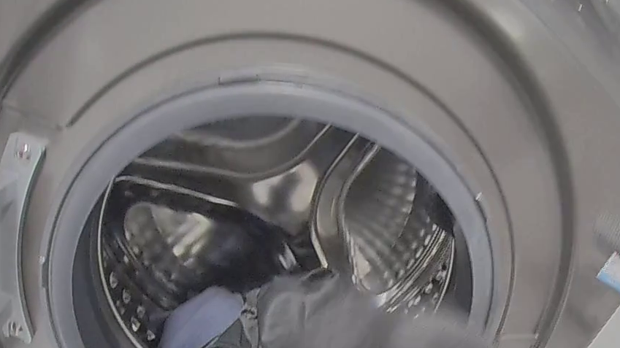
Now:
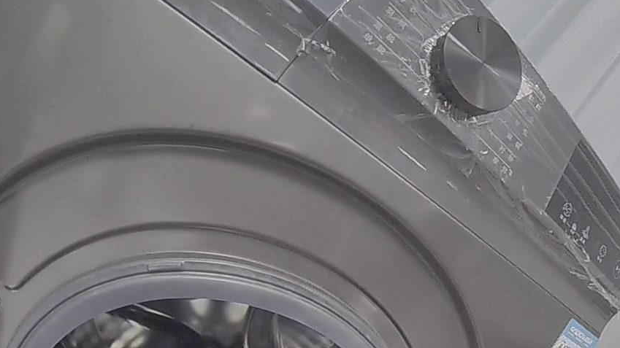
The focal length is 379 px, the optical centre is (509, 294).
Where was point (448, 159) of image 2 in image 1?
out of view
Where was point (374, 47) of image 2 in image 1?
out of view
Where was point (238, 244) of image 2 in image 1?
[319, 55]
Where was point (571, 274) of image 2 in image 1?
out of view
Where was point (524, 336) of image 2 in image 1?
[619, 191]
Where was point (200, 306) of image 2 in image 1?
[263, 193]
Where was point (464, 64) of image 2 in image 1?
out of view
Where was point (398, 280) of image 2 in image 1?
[492, 107]
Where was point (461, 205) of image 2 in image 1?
[562, 24]
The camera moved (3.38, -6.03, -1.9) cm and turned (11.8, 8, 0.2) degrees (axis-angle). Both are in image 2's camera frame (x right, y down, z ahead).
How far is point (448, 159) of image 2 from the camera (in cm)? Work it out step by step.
In image 1: out of view, so can't triangulate
Estimated depth ≈ 23.0 cm
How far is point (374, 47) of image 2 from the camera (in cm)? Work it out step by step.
In image 1: out of view, so can't triangulate
Estimated depth ≈ 17.1 cm
